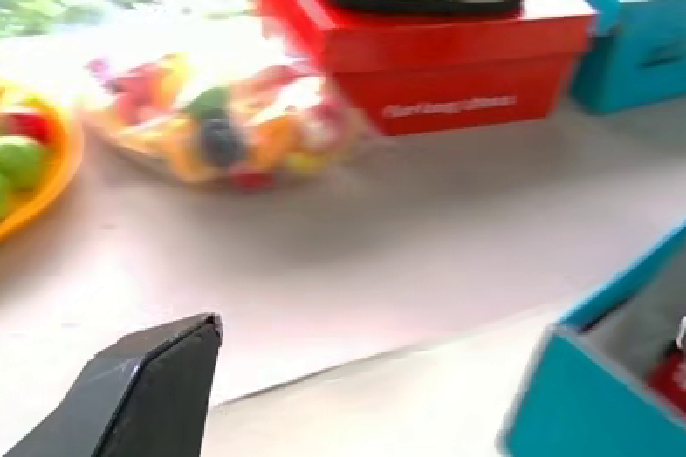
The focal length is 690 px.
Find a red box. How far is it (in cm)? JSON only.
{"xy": [418, 72], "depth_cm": 43.3}
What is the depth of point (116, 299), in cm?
32.5
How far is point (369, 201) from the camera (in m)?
0.38
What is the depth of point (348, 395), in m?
0.29
